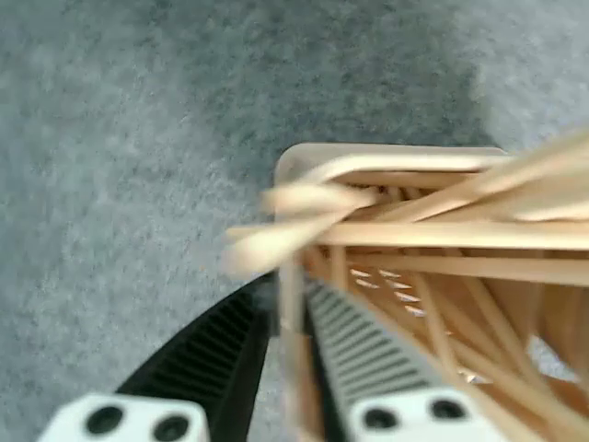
Query: Quick one: the spot at (260,213) or the spot at (295,305), which is farther out from the camera?
Result: The spot at (260,213), it's more distant.
Query: Estimate the camera's range to the spot at (303,38). I need it in millimetres.
Result: Close to 222 mm.
Query: Estimate depth: the spot at (0,227). I need it in millimetres.
Result: Looks like 227 mm.
Query: What's the depth to the spot at (61,271) in millimetres?
Result: Its depth is about 233 mm.
Query: What is the depth value of the spot at (533,113) in millimetres?
Result: The camera is 240 mm from the spot at (533,113).
